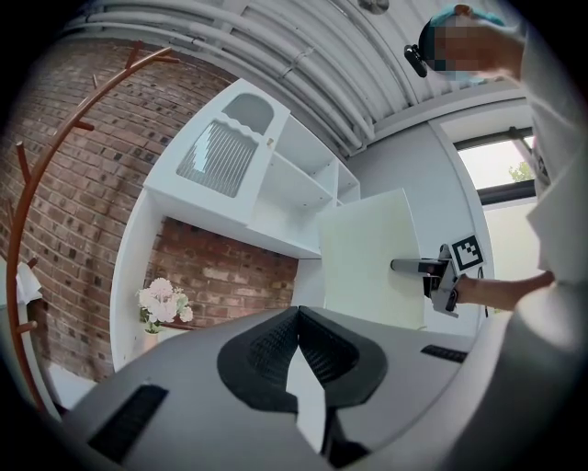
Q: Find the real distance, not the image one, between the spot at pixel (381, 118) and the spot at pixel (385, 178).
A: Approximately 811 mm.
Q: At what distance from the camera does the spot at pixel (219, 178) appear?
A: Depth: 349 mm.
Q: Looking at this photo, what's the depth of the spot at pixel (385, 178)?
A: It's roughly 1141 mm from the lens.
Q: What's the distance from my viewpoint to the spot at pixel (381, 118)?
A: 1148 mm or so.
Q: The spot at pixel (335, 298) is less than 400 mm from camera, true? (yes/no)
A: Yes.
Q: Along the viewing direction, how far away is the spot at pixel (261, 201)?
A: It's roughly 700 mm from the lens.
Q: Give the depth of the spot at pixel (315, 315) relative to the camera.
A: It's roughly 91 mm from the lens.
